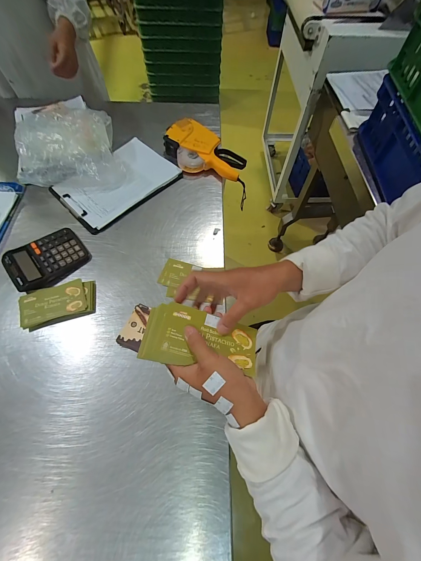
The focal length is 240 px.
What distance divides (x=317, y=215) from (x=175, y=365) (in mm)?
1332

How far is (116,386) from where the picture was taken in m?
0.476

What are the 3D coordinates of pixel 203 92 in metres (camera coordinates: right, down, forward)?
(-0.062, -1.724, 2.272)

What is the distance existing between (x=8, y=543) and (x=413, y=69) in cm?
117.3

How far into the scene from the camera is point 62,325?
1.731ft

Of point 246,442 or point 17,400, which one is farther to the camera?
point 17,400

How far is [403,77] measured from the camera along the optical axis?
22.63 inches

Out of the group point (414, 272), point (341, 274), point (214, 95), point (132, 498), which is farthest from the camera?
point (214, 95)

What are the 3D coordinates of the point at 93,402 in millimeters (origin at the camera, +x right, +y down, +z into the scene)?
(-223, 233, 464)

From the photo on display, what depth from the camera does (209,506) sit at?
15.64 inches

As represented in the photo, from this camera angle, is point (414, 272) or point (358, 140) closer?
point (414, 272)

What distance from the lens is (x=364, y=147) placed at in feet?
2.376

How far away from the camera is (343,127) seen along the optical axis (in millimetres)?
794

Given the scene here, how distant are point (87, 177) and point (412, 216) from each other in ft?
2.372

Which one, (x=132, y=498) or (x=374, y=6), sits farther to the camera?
(x=374, y=6)

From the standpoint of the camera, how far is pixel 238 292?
1.077 ft

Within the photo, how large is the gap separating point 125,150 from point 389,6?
1.145m

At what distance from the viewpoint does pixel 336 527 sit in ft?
0.799

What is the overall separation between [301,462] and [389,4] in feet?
4.956

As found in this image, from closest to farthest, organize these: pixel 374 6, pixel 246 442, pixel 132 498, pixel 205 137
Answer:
pixel 246 442 → pixel 132 498 → pixel 205 137 → pixel 374 6

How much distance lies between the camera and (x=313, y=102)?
3.511 feet

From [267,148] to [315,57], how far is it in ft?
3.248

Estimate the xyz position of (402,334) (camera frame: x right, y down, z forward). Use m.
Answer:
(0.150, 0.042, 0.186)
